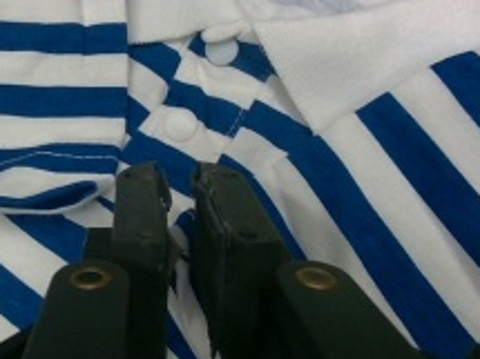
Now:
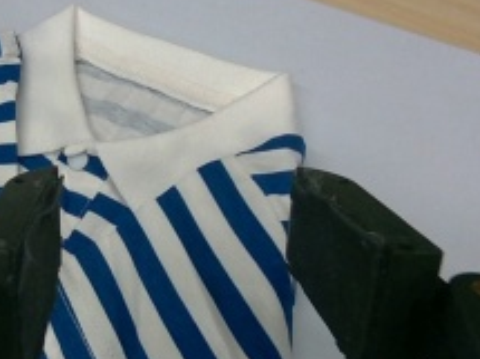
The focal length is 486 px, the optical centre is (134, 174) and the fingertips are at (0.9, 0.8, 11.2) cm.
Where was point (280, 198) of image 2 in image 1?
out of view
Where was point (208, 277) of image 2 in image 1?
[472, 240]
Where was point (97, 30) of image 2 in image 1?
out of view
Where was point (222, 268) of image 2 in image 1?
out of view
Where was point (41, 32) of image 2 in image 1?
out of view
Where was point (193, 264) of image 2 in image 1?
[437, 217]
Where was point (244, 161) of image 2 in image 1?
out of view
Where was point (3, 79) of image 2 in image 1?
out of view
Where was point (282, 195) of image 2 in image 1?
out of view
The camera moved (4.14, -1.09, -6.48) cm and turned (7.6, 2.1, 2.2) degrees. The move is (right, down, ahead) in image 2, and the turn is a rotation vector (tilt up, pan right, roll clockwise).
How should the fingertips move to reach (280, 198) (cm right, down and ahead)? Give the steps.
Match in image 1: out of view, so can't triangulate
Depth ~ 16.8 cm
Right of the camera = (x - centre x) * depth / focal length = (280 - 134) * 16.8 / 486 = 5.0 cm
Down from the camera = (y - centre y) * depth / focal length = (198 - 174) * 16.8 / 486 = 0.8 cm
From the fingertips = (right, down, depth) - fingertips = (5.0, 0.8, 16.8) - (0.9, 0.8, 11.2) = (4.1, 0.0, 5.6) cm
Would the fingertips close on that exact spot? no
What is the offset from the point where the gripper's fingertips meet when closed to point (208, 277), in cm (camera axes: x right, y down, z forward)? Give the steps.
Match in image 1: (472, 240)
Lens distortion: small
Corrected for the turn = (472, 240) rotated by (-7.6, -2.1, -2.2) degrees = (458, 292)
Parallax in x = 458 - 208 = 250 px
Pixels from centre = 458 - 134 = 324 px
Depth = (focal length * move right - pixels from centre * move ahead) / parallax = (486 * 4.14 - 324 * (-6.48)) / 250 = (2012.04 - (-2099.52)) / 250 = 4111.56 / 250 = 16.4 cm
Right of the camera = (x - centre x) * depth / focal length = (208 - 134) * 16.4 / 486 = 2.5 cm
Down from the camera = (y - centre y) * depth / focal length = (277 - 174) * 16.4 / 486 = 3.5 cm
From the fingertips = (right, down, depth) - fingertips = (2.5, 3.5, 16.4) - (0.9, 0.8, 11.2) = (1.6, 2.7, 5.2) cm
Would the fingertips close on that exact spot? no
